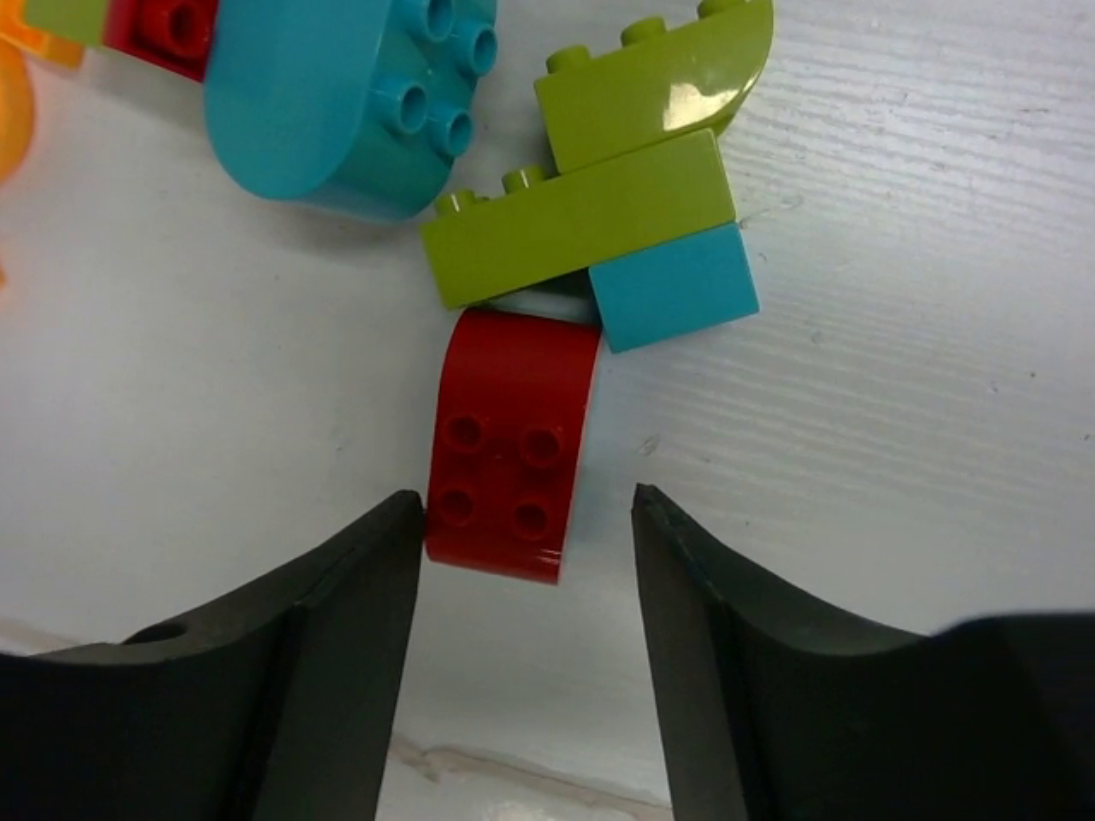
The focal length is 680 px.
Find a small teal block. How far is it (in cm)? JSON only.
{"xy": [690, 283], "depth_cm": 13.8}
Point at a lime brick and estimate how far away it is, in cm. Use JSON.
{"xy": [678, 81], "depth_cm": 13.0}
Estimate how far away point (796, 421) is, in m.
0.172
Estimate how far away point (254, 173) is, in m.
0.124
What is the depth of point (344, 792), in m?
0.090
